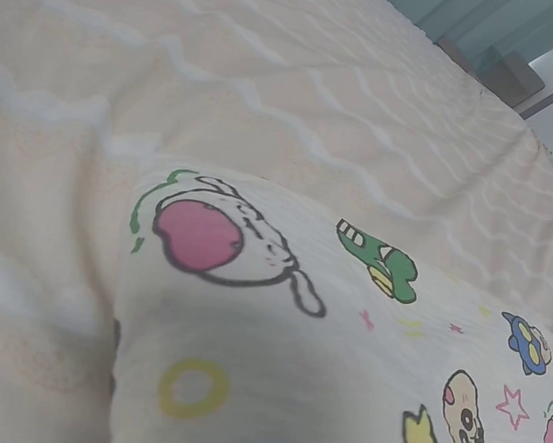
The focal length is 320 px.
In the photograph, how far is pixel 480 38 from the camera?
1.264 meters

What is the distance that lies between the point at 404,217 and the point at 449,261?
58mm

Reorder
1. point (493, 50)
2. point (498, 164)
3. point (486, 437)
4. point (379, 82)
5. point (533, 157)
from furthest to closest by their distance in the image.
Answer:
point (493, 50) → point (533, 157) → point (498, 164) → point (379, 82) → point (486, 437)

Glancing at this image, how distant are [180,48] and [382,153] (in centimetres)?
17.0

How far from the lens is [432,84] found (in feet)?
1.883

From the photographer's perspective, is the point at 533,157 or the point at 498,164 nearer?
the point at 498,164

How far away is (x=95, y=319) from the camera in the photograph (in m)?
0.093

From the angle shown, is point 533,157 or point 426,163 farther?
point 533,157

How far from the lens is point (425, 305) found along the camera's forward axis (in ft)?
0.401

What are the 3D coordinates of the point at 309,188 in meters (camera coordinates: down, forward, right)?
(-0.019, 0.187, 0.019)

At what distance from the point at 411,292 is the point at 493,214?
13.60 inches

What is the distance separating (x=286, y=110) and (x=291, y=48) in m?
0.101

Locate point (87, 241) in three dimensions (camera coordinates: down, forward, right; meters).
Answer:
(0.004, 0.106, -0.065)

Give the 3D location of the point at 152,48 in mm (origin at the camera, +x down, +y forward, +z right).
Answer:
(-102, 182, -73)

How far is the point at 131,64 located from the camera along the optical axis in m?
0.167

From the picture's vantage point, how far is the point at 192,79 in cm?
18.4

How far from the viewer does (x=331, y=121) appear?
0.243m

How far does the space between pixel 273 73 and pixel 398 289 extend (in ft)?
0.610

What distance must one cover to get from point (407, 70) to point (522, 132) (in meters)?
0.391

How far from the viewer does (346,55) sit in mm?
354

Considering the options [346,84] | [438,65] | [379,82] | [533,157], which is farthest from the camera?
[438,65]

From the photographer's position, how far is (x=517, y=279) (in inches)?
12.87

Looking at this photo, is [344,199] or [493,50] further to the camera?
[493,50]
